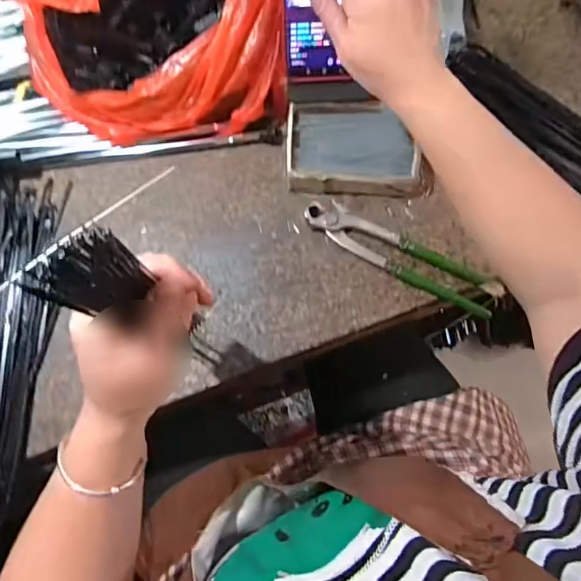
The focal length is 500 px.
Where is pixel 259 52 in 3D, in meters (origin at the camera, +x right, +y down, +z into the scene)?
(-0.030, -0.225, 0.463)

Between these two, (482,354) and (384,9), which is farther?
(482,354)

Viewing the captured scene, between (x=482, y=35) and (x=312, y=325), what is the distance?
0.398 metres

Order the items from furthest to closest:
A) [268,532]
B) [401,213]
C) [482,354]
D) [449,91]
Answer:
1. [482,354]
2. [401,213]
3. [449,91]
4. [268,532]

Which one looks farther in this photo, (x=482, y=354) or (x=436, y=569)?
(x=482, y=354)

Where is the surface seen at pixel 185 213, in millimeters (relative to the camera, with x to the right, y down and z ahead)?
(-109, -80, 509)

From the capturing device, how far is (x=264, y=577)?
28.9 cm

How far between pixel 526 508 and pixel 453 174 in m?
0.228

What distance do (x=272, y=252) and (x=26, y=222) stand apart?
250mm

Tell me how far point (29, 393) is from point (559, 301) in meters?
0.452

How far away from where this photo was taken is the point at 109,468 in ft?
0.986

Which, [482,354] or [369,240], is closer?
[369,240]

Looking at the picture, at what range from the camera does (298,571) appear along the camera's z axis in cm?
28.6

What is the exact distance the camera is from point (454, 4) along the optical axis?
53.1 centimetres

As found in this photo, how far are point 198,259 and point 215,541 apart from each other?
259mm

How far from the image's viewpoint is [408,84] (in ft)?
1.200

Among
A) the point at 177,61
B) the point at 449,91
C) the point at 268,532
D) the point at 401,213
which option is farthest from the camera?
the point at 401,213

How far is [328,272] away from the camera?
495 mm

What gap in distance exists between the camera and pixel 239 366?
47.1 cm

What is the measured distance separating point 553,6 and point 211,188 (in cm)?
45.5

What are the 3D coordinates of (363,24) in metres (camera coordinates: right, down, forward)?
(0.054, -0.195, 0.360)

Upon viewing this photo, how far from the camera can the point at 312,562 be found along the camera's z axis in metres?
0.288

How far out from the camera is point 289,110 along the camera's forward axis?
1.626ft
